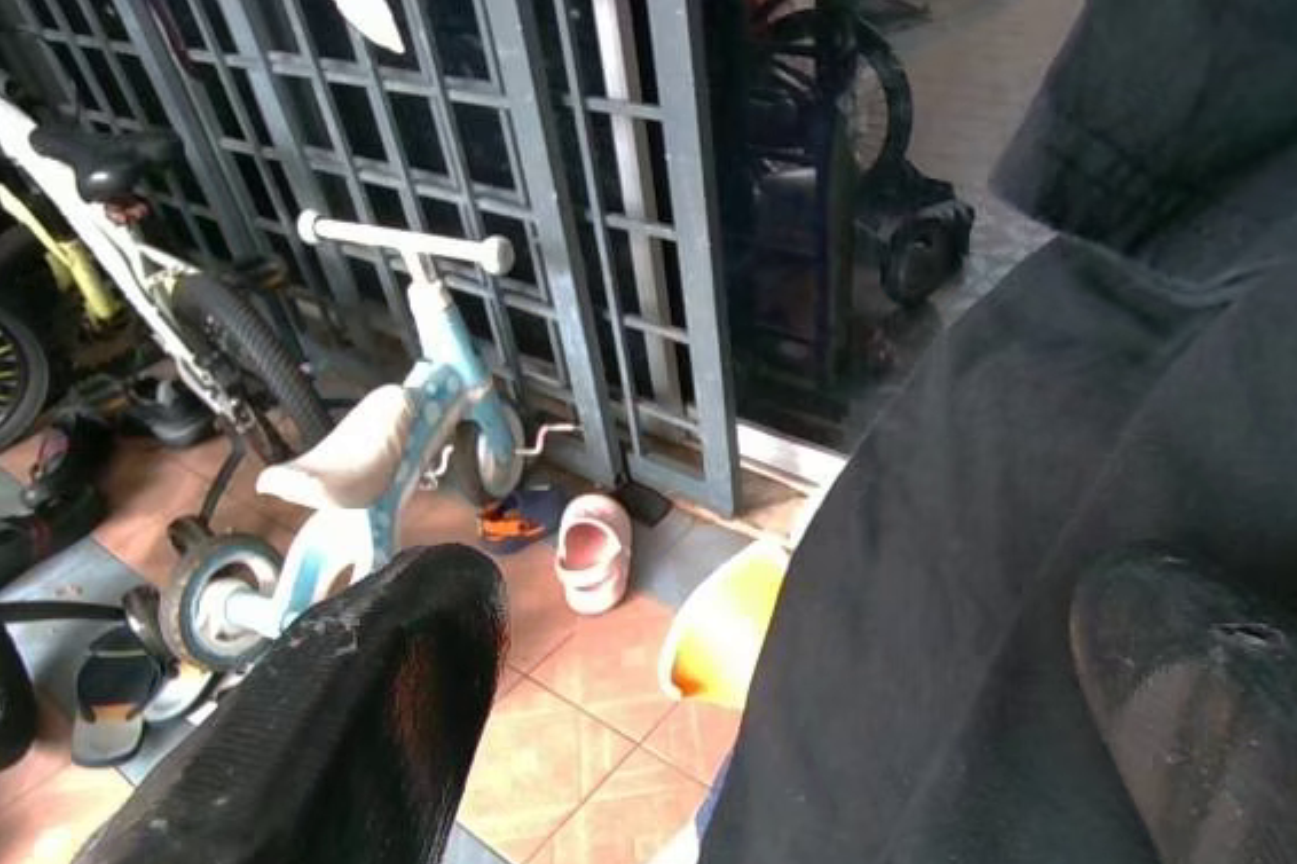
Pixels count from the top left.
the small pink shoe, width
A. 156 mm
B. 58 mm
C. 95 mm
C.
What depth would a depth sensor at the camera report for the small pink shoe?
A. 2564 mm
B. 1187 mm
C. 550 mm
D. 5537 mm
B.
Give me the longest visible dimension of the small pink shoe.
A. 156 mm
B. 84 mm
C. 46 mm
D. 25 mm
A.
